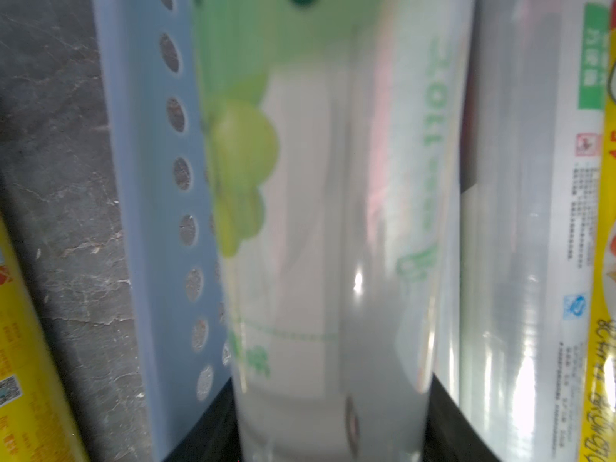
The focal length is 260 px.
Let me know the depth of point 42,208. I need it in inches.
It's about 6.0 in away.
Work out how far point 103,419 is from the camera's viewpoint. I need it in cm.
Somewhere near 16.9 cm.
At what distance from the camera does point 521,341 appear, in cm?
Roughly 9.7 cm.
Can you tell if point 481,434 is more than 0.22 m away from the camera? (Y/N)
N
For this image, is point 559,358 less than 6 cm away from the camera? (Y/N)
N
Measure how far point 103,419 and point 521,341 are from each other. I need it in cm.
~23.0 cm
